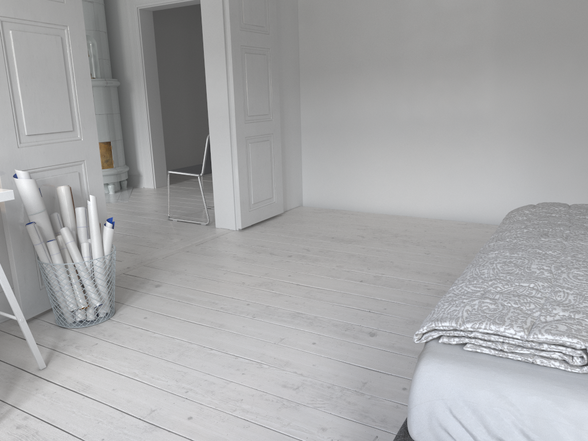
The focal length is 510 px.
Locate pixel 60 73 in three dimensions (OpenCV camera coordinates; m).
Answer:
(-1.23, -0.77, 2.69)

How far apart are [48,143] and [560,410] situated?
256cm

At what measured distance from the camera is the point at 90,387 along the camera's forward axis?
2.01 m

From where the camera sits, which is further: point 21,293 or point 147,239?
point 147,239

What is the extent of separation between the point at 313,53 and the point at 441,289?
2.83 metres

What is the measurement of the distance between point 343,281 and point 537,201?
6.62 feet

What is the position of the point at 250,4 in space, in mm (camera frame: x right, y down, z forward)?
(-346, -1712, 4067)

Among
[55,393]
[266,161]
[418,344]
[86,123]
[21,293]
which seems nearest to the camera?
[55,393]

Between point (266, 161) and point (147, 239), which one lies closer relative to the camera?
point (147, 239)

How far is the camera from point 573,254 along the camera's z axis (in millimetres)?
1513

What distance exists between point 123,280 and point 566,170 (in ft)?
11.0

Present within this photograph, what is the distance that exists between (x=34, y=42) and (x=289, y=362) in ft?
6.53

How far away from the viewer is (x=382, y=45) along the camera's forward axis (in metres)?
4.46

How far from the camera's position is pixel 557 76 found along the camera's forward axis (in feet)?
12.6

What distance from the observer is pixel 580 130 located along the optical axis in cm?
383

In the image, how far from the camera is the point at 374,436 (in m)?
1.67

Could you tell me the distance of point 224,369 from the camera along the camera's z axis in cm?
211

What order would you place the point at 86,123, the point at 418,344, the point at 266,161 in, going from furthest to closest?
the point at 266,161 → the point at 86,123 → the point at 418,344

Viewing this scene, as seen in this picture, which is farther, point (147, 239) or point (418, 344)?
point (147, 239)

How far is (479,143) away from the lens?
4.23 m

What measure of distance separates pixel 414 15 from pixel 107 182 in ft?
12.8

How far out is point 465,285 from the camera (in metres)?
1.39

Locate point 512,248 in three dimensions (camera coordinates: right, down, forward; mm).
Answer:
(700, 95, 1631)
